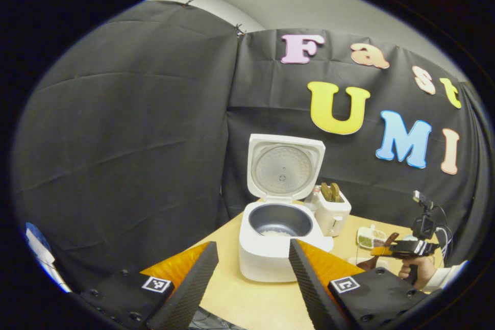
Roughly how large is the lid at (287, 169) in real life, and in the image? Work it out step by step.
Actual size ≈ 25.5 cm
Endpoints: (247, 165), (318, 172)
Apparent size = sqrt((318 - 247)^2 + (172 - 165)^2) = 71 px
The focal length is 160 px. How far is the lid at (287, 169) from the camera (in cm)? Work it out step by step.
Distance from the camera = focal length * actual size / apparent size = 160 * 25.5 / 71 = 57.5 cm
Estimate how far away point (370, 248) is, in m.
0.499
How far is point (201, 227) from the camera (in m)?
1.051
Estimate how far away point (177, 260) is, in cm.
9.9
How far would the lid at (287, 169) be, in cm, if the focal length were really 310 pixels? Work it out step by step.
Distance from the camera = focal length * actual size / apparent size = 310 * 25.5 / 71 = 111.3 cm
